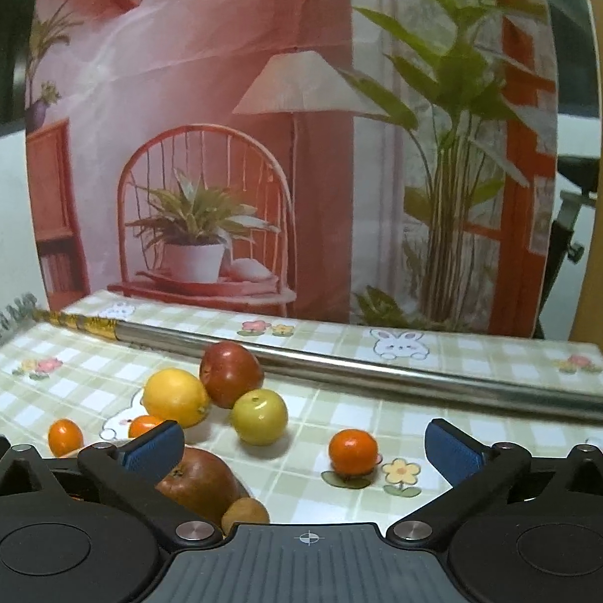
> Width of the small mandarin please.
0.04 meters
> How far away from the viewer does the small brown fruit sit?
0.19 meters
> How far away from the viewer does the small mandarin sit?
0.26 meters
